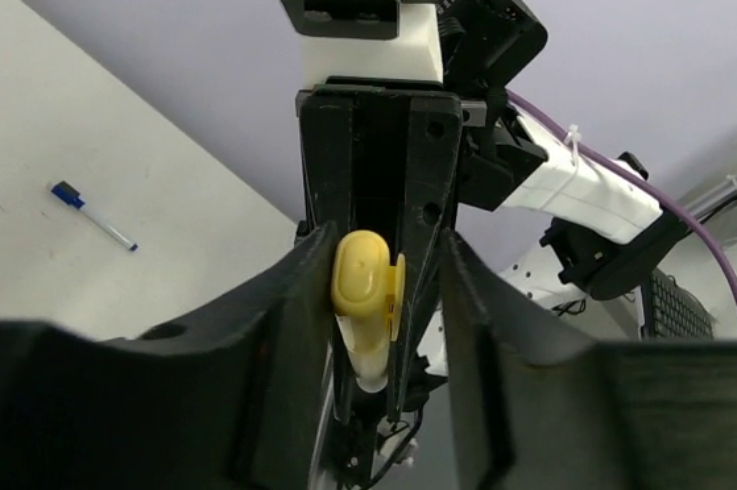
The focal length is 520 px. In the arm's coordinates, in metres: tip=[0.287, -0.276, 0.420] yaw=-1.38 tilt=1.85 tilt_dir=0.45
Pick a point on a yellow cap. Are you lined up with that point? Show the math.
Yellow cap: at (363, 277)
Going straight down, the gripper lands: below the image
Error right in the image ~ -0.006 m
Error up in the image ~ -0.021 m, after correcting for the viewing angle (in raw pixels, the point is above the landing spot)
Image right, in the arm's axes = (cos(yaw), sin(yaw)) = (cos(-1.38), sin(-1.38)) = (0.190, -0.982)
Image up, in the arm's axes = (-sin(yaw), cos(yaw)) = (0.982, 0.190)
Move = error right * image right + error up * image up = -0.006 * (0.190, -0.982) + (-0.021) * (0.982, 0.190) = (-0.022, 0.002) m
Goal = tip + move = (0.287, -0.276) + (-0.022, 0.002) = (0.265, -0.274) m
Length of the move = sqrt((-0.022)**2 + 0.002**2) = 0.022 m
Lined up (within 0.02 m)? 0.022 >= 0.02, so no
